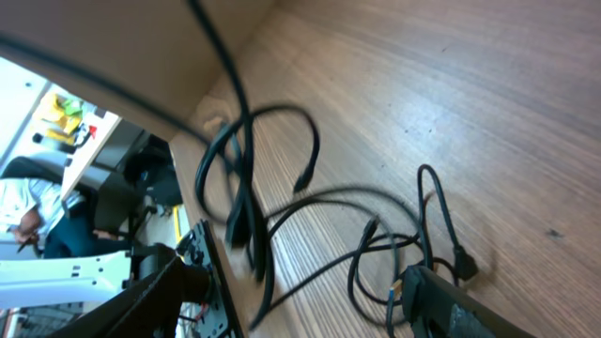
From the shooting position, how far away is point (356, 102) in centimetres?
51.1

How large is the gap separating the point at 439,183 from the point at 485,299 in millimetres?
135

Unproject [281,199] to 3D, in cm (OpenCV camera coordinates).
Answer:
(-2.9, 5.5, 54.1)

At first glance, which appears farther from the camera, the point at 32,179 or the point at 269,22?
the point at 32,179

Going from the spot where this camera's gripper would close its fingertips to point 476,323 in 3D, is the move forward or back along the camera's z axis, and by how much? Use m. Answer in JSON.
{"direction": "back", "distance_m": 0.034}

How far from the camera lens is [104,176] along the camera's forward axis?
238.8 cm

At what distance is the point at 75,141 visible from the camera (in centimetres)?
215.8

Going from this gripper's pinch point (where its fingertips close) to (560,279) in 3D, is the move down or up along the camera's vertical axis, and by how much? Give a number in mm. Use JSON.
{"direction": "down", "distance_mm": 67}

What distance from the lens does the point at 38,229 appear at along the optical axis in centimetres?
218.6

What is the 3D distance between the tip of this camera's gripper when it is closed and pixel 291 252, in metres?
0.40

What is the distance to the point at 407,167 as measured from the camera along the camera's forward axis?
41.1 cm

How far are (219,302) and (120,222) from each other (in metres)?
2.62

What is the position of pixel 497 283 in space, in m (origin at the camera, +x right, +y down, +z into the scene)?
(0.201, 0.115, 0.303)

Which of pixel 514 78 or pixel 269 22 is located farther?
pixel 269 22

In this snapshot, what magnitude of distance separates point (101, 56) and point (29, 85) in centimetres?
172.8

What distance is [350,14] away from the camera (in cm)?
60.6

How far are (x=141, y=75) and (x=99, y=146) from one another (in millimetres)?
1372

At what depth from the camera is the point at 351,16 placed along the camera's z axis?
1.976 feet

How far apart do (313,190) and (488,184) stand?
250 mm

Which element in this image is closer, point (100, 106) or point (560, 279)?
point (560, 279)

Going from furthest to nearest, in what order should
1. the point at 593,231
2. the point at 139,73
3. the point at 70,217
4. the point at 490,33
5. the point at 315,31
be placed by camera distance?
the point at 70,217 → the point at 139,73 → the point at 315,31 → the point at 490,33 → the point at 593,231

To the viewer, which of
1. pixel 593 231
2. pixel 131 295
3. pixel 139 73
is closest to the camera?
pixel 131 295

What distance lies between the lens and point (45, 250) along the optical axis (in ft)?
6.96

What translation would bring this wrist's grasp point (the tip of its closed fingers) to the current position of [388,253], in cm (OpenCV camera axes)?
(11.5, 7.2, 29.1)

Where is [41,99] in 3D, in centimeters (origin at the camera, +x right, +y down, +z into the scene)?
(-170.0, -45.5, 200.4)

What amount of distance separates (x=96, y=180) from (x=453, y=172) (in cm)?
268.8

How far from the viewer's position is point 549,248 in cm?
28.8
